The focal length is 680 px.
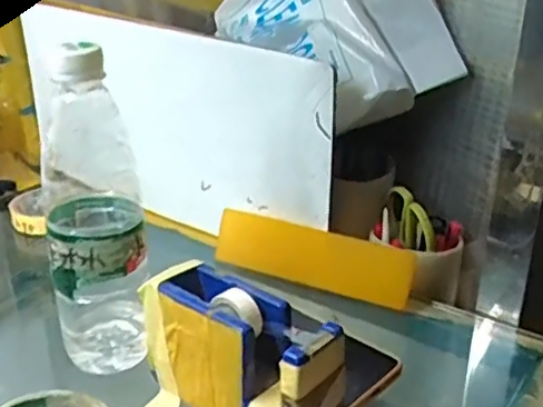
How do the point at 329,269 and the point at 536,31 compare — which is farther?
the point at 329,269

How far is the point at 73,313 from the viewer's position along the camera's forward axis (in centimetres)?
48.4

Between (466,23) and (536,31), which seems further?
(466,23)

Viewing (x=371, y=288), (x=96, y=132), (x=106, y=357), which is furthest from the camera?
(x=371, y=288)

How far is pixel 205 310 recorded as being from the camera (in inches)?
16.34

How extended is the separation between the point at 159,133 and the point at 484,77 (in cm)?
31.8

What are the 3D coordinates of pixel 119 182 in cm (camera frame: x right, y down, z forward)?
(-10.5, -1.4, 47.0)

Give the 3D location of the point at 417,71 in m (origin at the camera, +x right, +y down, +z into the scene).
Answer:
(0.128, -0.115, 0.594)

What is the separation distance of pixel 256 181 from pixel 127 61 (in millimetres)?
179

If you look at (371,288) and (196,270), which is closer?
(196,270)

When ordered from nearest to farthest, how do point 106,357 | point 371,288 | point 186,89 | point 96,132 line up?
point 96,132, point 106,357, point 371,288, point 186,89

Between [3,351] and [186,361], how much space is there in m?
0.46

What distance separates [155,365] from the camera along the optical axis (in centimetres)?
46.5

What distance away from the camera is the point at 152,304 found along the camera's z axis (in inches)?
17.68

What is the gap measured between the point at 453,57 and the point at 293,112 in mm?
148

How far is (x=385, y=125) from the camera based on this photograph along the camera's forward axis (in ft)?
2.07

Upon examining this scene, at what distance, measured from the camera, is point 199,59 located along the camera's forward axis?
62.8 cm

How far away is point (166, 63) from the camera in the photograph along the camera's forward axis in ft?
2.14

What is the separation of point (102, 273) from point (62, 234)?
1.44 inches

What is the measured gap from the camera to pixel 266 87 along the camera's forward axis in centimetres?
58.9

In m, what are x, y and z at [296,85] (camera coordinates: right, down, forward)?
(0.021, -0.098, 0.564)

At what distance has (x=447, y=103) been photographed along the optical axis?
611 mm

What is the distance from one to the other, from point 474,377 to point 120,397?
0.40m
